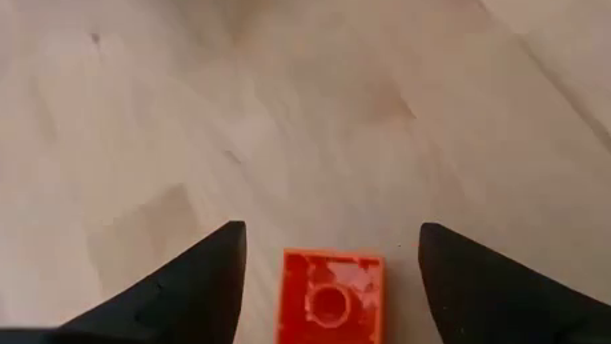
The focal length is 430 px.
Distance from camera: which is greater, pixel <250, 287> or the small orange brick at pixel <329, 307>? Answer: pixel <250, 287>
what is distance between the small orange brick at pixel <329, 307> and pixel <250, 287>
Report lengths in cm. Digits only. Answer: 3.8
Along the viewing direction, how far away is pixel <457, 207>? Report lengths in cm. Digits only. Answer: 14.7
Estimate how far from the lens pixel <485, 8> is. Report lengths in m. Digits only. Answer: 0.165
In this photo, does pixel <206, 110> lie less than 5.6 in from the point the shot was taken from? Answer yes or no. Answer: no
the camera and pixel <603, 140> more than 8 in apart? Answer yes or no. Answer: no
